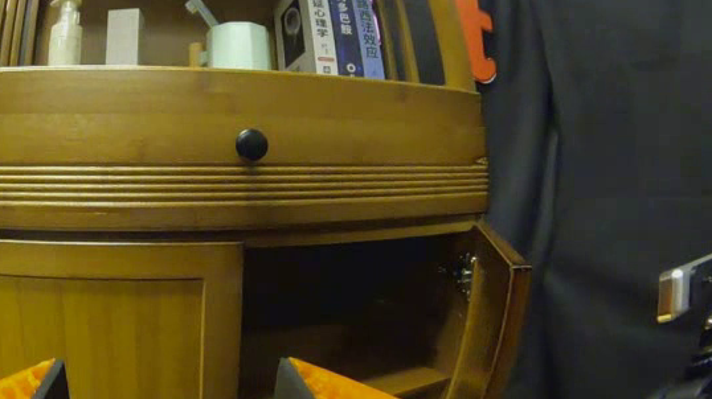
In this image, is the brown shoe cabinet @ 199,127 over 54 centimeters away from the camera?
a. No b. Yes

a

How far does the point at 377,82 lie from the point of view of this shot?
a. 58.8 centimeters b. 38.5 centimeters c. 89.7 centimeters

b

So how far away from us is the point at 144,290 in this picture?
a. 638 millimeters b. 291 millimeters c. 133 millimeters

b

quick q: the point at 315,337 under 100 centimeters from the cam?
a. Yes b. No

a

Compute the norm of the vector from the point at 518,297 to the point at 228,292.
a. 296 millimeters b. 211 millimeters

a

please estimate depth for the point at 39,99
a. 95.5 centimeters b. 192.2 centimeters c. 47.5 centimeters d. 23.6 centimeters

d

